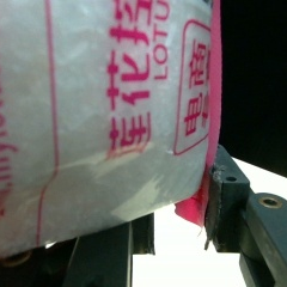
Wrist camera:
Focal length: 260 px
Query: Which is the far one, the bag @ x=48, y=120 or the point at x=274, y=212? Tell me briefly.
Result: The more distant is the point at x=274, y=212.
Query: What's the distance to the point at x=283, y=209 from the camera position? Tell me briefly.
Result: About 6.8 cm from the camera.
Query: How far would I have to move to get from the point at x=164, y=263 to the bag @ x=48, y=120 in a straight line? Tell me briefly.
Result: That's roughly 16.8 cm.
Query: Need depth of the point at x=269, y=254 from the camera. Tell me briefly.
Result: That's 5.9 cm.
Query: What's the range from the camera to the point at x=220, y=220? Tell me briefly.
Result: The depth is 7.8 cm.
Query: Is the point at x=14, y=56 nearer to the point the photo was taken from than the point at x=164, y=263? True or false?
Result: True
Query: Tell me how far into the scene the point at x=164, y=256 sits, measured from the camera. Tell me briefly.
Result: About 19.0 cm from the camera.
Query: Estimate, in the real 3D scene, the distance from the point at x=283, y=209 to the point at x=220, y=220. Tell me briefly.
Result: I get 1.8 cm.
